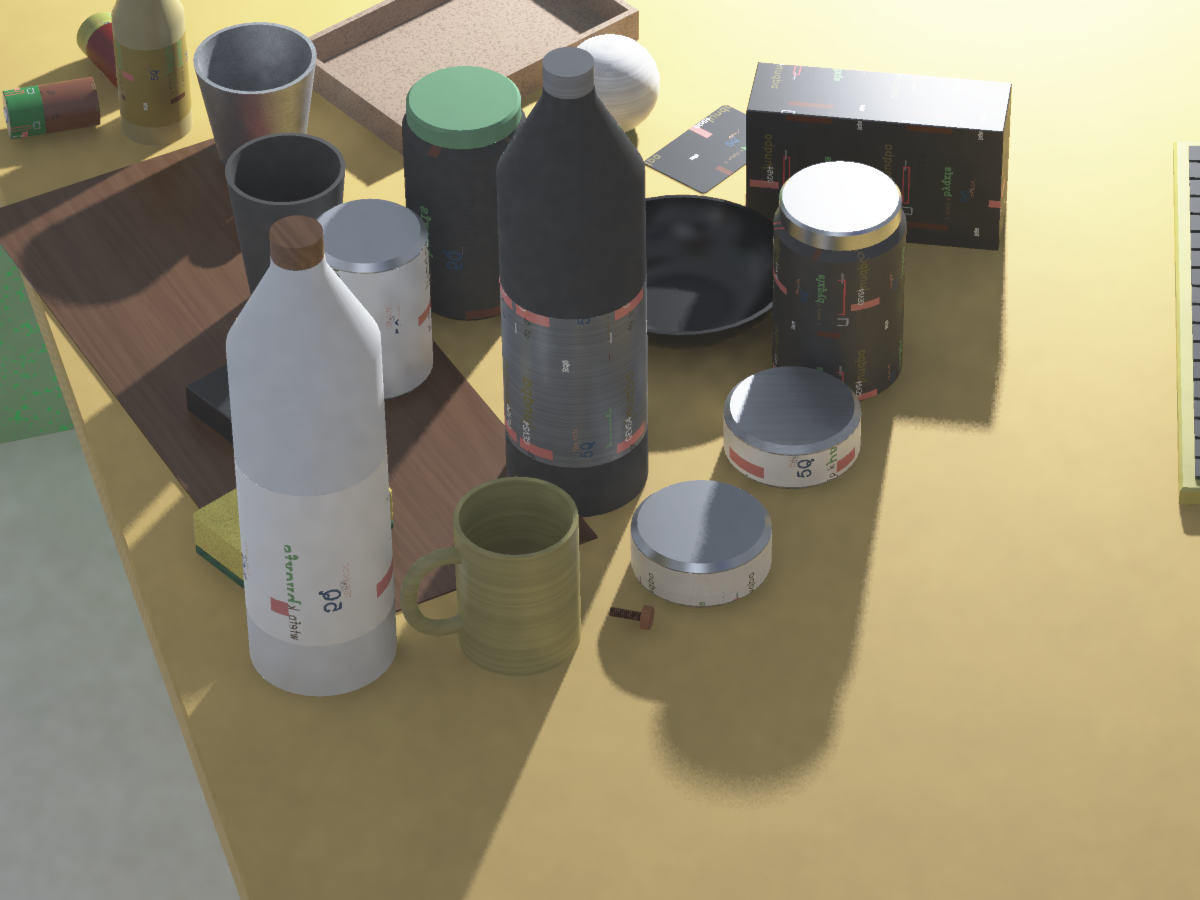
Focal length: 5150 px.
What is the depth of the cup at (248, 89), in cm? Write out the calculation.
Real size ≈ 7.6 cm
Opposite edges: (204, 102), (314, 71)
Apparent size = √((314 − 204)² + (102 − 71)²) = 114 px
Distance = focal length × real size ÷ apparent size = 5150 × 7.6 ÷ 114 = 343.3 cm
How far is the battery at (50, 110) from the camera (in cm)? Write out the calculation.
Real size ≈ 3.1 cm
Opposite edges: (47, 84), (54, 131)
Apparent size = √((54 − 47)² + (131 − 84)²) = 48 px
Distance = focal length × real size ÷ apparent size = 5150 × 3.1 ÷ 48 = 332.6 cm
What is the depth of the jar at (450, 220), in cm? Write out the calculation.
Real size ≈ 16.3 cm
Opposite edges: (439, 314), (470, 66)
Apparent size = √((470 − 439)² + (314 − 66)²) = 250 px
Distance = focal length × real size ÷ apparent size = 5150 × 16.3 ÷ 250 = 335.8 cm
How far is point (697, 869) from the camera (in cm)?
291.8
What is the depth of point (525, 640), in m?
3.03
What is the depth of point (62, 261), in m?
3.35
